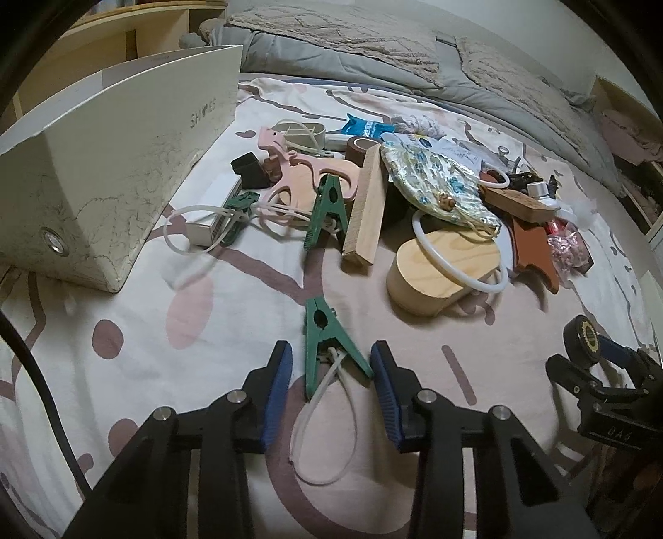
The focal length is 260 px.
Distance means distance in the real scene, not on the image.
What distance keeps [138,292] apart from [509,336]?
0.785 ft

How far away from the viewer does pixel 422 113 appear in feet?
1.140

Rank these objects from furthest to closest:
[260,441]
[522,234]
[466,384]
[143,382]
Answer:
[522,234]
[466,384]
[143,382]
[260,441]

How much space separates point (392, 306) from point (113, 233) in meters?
0.171

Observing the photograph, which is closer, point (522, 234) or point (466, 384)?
point (466, 384)

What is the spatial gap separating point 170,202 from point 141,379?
145 mm

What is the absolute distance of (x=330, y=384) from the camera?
0.370 feet

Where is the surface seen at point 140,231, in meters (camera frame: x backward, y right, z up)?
(-0.140, -0.131, 0.037)

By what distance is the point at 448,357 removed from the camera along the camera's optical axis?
12.7 centimetres

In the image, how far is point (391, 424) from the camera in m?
0.077

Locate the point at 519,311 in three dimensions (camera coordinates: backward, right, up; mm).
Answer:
(-148, 139, -20)

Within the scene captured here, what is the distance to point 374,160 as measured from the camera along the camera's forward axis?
0.535 feet

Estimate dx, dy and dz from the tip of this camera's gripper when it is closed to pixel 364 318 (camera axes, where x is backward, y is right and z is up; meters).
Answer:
(-0.006, 0.019, 0.017)

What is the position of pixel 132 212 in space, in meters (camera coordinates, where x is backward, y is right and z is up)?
(-0.123, -0.127, 0.046)

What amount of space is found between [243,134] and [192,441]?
0.315 meters

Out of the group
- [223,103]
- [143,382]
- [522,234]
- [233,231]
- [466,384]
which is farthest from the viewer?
[223,103]

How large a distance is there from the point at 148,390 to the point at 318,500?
0.093 m

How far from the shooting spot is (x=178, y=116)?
5.49 inches

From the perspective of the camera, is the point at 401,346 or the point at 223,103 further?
the point at 223,103

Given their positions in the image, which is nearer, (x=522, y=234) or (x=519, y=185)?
(x=522, y=234)

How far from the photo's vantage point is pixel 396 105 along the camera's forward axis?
0.348 m

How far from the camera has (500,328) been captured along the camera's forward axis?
0.456ft

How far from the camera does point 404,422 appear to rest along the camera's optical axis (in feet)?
0.231

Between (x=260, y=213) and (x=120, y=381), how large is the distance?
5.38 inches

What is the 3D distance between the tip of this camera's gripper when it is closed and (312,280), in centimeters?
4.2

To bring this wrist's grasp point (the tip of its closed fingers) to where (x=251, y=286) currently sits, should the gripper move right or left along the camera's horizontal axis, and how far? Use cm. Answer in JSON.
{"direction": "left", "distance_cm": 4.3}

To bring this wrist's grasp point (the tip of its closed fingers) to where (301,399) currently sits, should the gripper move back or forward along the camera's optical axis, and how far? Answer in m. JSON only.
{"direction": "back", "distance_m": 0.024}
